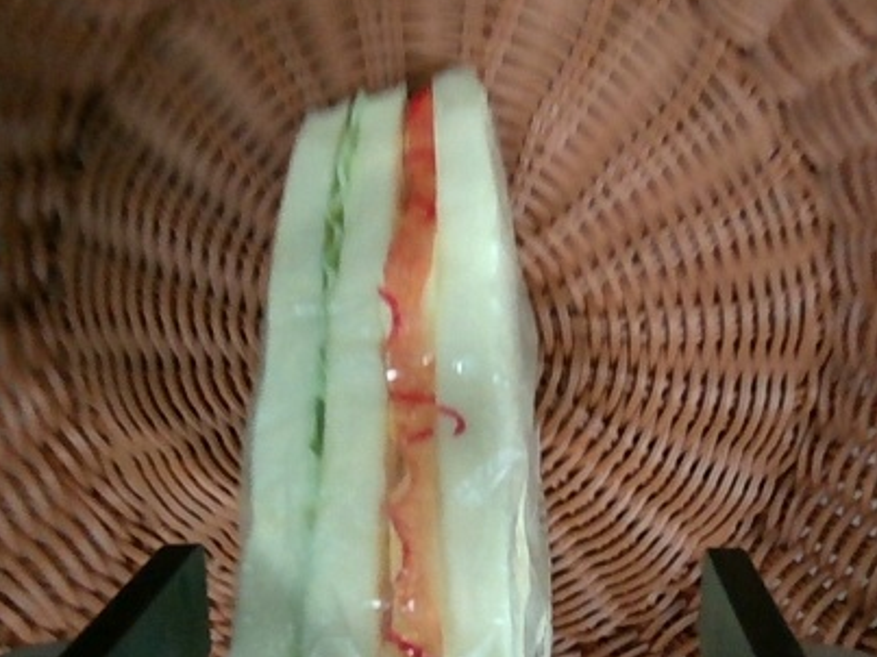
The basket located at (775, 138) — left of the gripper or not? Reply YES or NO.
NO

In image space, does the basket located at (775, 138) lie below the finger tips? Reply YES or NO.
NO

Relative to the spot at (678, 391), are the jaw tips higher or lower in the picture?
lower

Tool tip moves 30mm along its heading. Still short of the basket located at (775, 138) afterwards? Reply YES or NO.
YES

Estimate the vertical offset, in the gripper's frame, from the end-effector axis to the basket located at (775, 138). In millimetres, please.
81mm up

